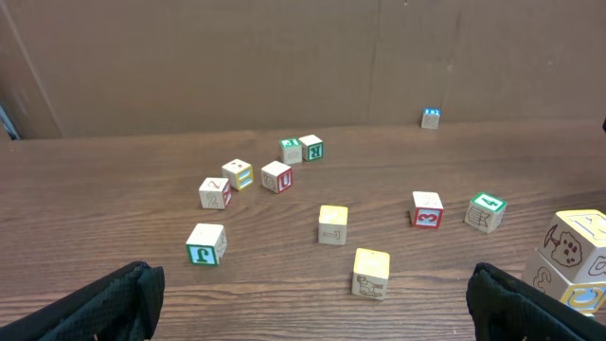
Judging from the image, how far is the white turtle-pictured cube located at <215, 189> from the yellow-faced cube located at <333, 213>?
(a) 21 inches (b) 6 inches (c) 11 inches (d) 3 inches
b
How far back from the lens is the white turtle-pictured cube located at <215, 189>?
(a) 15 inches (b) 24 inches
a
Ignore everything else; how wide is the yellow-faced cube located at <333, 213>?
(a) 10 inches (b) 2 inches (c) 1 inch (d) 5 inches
c
